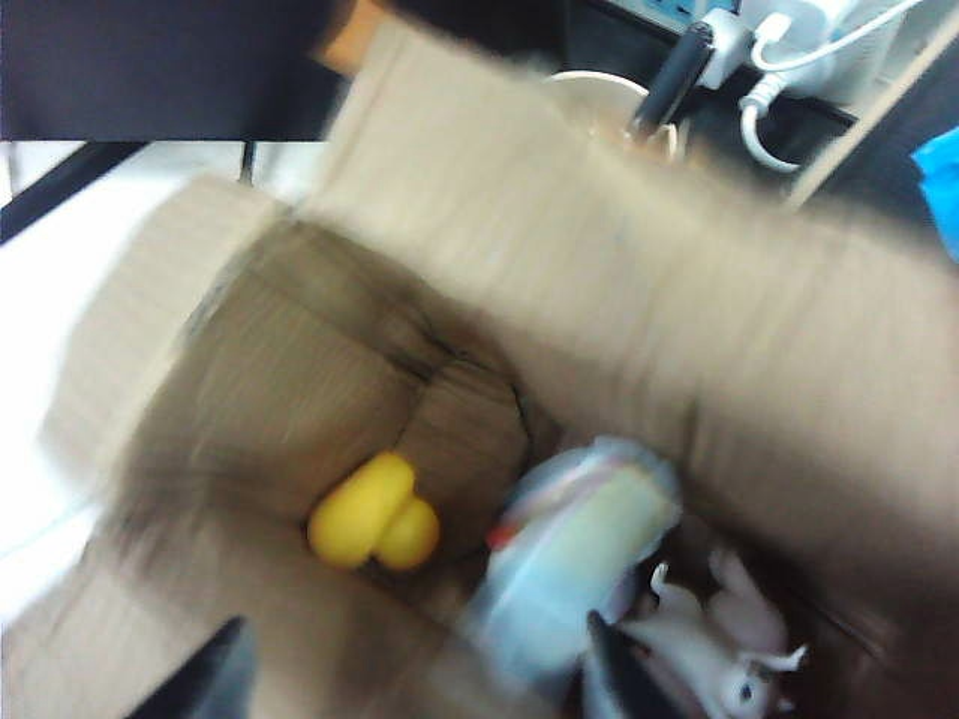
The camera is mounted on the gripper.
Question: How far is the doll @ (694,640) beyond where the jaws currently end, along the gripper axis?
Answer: 6.5 cm

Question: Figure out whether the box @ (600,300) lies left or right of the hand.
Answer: right

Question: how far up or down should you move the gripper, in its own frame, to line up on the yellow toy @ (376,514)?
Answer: 9.3 cm down

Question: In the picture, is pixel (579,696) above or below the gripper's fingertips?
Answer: below

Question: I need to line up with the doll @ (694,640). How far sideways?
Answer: 6.7 cm right

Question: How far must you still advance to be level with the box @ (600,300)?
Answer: 8.0 cm

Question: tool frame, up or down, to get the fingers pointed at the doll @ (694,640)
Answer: down

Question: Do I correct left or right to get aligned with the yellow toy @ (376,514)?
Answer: left

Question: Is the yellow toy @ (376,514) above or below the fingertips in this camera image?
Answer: above

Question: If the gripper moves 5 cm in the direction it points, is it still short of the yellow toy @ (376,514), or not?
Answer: yes

